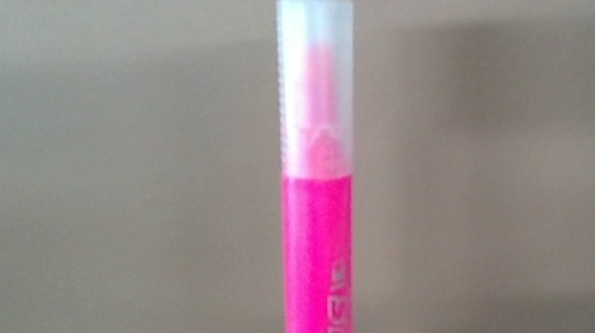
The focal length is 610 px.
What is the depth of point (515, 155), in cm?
19.2
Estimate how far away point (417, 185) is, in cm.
20.1
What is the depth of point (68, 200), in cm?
22.7
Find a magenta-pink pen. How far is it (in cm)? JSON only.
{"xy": [313, 24], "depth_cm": 11.2}
